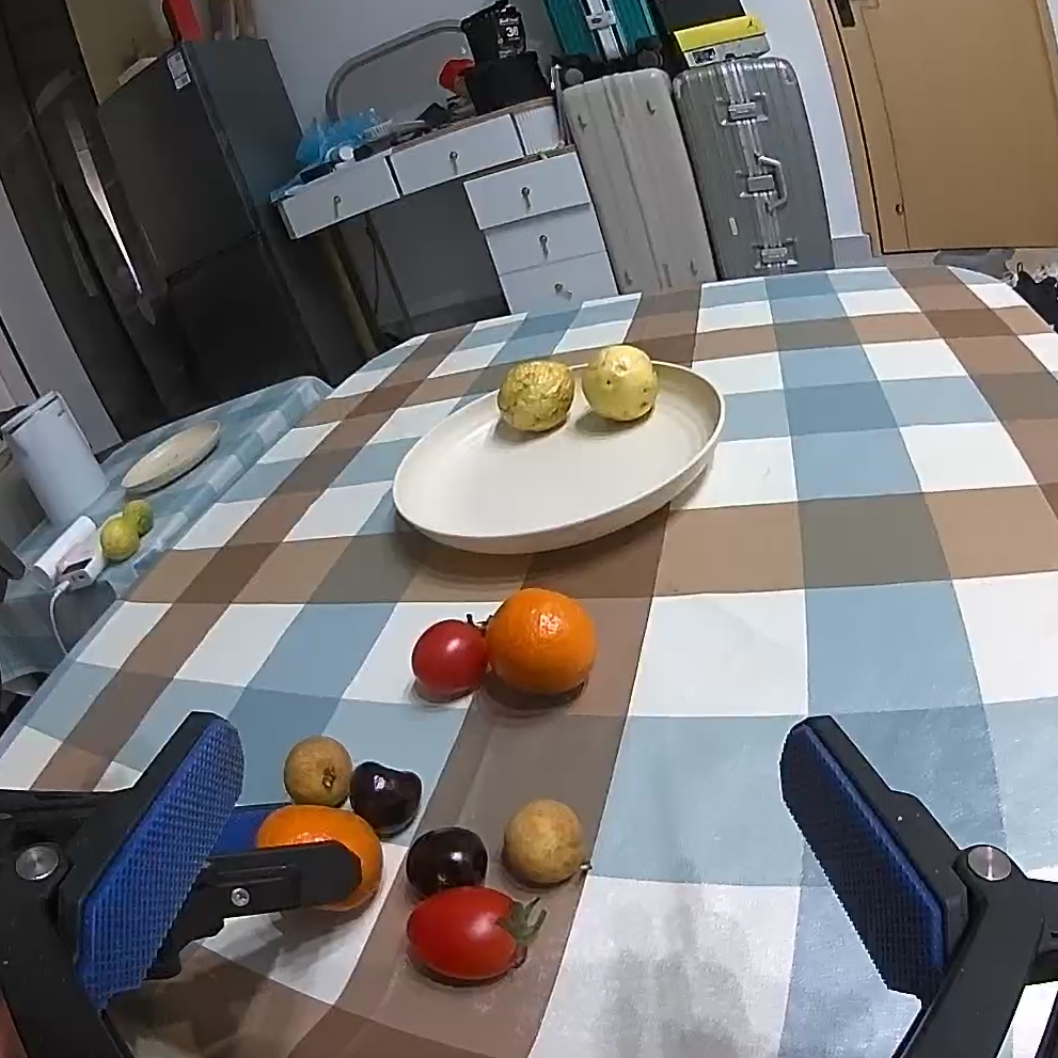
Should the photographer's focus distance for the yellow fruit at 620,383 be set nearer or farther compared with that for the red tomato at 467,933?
farther
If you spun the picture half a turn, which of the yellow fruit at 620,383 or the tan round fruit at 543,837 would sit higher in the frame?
the tan round fruit
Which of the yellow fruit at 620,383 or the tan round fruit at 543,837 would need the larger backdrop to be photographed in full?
the yellow fruit
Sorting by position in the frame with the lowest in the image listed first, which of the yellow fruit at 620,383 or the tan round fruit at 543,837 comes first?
the tan round fruit
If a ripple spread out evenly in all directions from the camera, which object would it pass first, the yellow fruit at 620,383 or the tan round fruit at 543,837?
the tan round fruit
